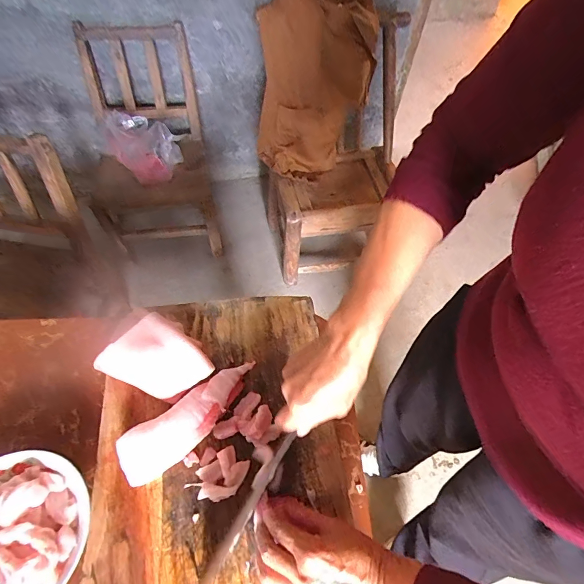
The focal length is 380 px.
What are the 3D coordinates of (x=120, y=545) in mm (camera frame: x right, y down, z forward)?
(-173, 257, 382)

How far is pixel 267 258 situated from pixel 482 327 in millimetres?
1131

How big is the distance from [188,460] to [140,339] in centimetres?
15.1

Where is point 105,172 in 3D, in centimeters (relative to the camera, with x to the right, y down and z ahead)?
(-50.1, -32.1, 101.5)

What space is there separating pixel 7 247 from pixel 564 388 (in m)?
1.160

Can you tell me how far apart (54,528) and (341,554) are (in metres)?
0.281

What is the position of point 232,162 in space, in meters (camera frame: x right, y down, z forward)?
(-0.229, -0.501, 1.463)

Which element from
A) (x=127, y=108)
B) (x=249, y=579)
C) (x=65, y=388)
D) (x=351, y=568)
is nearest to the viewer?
(x=351, y=568)

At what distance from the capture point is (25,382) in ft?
1.591

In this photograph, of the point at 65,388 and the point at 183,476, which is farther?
the point at 65,388

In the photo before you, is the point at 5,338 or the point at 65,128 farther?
the point at 65,128

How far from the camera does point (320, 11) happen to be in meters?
0.922

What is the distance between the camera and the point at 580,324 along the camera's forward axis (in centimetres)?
18.8

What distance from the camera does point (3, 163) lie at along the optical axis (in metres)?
0.774

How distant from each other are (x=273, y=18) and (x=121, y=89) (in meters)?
0.530

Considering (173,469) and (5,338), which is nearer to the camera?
(173,469)

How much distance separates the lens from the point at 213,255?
133.5 cm

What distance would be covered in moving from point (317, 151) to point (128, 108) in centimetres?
61.3

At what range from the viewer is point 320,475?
1.385ft

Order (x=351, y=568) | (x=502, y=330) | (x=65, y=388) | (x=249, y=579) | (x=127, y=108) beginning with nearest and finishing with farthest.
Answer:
(x=502, y=330) → (x=351, y=568) → (x=249, y=579) → (x=65, y=388) → (x=127, y=108)

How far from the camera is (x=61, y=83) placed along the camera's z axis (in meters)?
1.082

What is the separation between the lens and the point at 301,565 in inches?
12.59

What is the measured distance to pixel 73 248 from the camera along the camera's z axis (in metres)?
0.964
